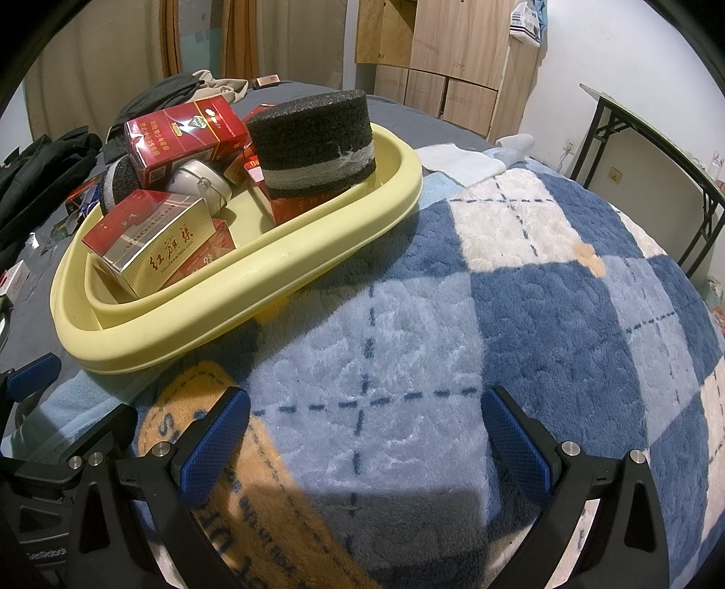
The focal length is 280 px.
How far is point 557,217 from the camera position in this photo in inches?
8.12

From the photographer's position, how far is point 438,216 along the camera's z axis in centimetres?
20.2

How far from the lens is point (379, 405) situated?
125 mm

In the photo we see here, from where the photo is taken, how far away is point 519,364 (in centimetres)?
13.3

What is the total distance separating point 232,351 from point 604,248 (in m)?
0.297

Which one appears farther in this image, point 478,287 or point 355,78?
point 355,78

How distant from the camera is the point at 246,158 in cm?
21.1

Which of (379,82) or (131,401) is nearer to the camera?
(131,401)

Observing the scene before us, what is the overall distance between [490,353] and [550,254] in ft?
0.351

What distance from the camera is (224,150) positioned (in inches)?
7.76

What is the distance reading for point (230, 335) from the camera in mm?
148

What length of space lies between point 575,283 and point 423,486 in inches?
6.62

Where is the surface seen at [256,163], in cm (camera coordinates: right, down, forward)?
(-9.1, -12.1, 21.1)

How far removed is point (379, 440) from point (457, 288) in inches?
3.82

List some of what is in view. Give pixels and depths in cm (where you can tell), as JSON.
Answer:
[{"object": "pale yellow basin", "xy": [281, 267], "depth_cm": 12.9}, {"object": "folding table", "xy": [655, 133]}, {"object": "small metal tin", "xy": [199, 181], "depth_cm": 15.9}]

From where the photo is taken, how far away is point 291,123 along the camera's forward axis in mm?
134

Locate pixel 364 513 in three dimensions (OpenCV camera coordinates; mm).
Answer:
(1, 86, 95)

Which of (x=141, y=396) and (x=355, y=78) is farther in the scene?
(x=355, y=78)
